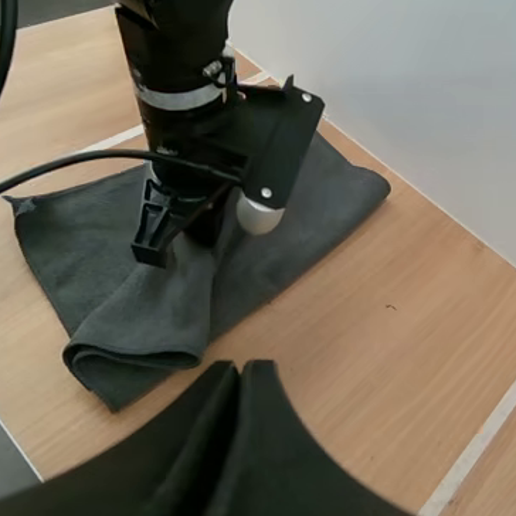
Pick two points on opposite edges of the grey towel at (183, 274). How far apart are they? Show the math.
Physical span ≈ 26.7 cm
Endpoints: (54, 306), (347, 235)
Span in pixels = sqrt((347 - 54)^2 + (306 - 235)^2) = 301 px
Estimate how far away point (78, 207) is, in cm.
49.3
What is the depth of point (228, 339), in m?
0.449
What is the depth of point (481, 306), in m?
0.529
